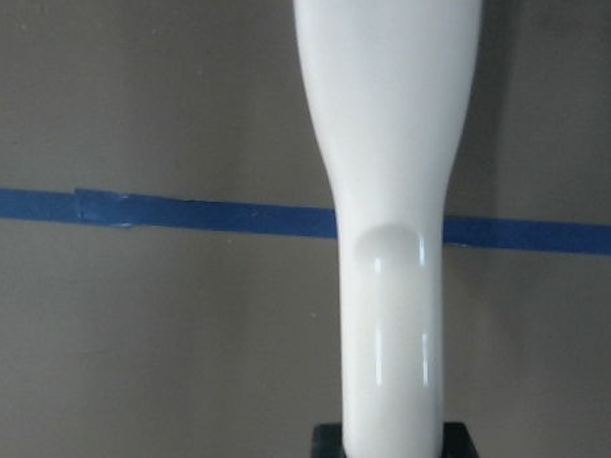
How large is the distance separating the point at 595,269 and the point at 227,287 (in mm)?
119

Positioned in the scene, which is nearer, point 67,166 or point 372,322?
point 372,322

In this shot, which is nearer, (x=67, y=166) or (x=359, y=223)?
(x=359, y=223)

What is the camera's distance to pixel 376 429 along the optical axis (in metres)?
0.130

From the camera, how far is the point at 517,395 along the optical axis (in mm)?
207

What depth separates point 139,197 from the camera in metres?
0.194

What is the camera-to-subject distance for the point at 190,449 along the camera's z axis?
0.224m

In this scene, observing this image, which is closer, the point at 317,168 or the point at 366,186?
the point at 366,186

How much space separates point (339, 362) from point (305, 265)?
37 millimetres

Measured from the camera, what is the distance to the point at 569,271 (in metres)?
0.190

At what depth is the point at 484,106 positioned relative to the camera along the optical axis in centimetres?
17.5

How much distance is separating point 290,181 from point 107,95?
59 mm

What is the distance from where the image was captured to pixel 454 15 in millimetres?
122

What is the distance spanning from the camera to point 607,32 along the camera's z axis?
0.166m

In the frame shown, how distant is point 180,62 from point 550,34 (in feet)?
0.347

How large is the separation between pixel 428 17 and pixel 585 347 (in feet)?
0.435

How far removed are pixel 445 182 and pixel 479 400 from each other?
0.354ft

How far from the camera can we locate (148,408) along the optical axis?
22.0 centimetres

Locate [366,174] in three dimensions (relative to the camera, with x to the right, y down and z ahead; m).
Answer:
(0.013, -0.011, 0.129)

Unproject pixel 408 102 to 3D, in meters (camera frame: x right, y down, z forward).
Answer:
(0.021, -0.026, 0.125)

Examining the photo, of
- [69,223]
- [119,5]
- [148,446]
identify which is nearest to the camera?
[119,5]

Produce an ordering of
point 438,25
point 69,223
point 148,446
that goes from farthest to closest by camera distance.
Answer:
point 148,446 > point 69,223 > point 438,25

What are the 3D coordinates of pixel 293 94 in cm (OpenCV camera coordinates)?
(-0.3, -3.9, 18.0)
